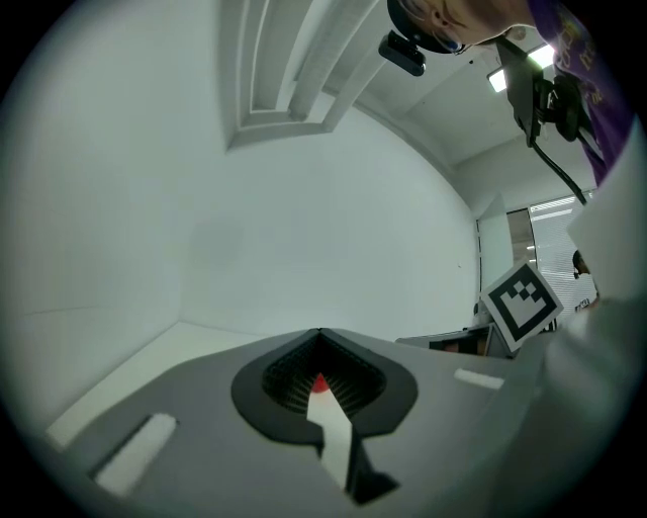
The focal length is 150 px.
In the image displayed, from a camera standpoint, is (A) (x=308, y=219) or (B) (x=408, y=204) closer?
(A) (x=308, y=219)

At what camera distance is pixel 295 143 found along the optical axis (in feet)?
2.453

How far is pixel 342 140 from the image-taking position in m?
0.889

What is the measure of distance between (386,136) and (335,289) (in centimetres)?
143.5

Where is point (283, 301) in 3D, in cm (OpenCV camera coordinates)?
(-17.9, 19.7, 65.1)

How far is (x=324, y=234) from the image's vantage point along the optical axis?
0.761 metres

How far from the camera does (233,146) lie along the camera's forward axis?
0.606 meters

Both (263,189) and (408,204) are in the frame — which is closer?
(263,189)

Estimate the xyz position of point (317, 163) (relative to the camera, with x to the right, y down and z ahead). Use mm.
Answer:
(-34, -540, 789)

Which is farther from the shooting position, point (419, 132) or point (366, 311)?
point (419, 132)

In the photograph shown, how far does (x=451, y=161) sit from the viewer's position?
224.8cm

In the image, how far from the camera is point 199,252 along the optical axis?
20.79 inches

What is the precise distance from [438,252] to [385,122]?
170.5 cm

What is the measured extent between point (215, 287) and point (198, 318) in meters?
0.151

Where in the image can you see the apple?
[320, 383]

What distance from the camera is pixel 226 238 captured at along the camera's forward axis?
0.578 m

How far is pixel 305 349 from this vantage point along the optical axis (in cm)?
8.8

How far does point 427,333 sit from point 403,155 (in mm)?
1626
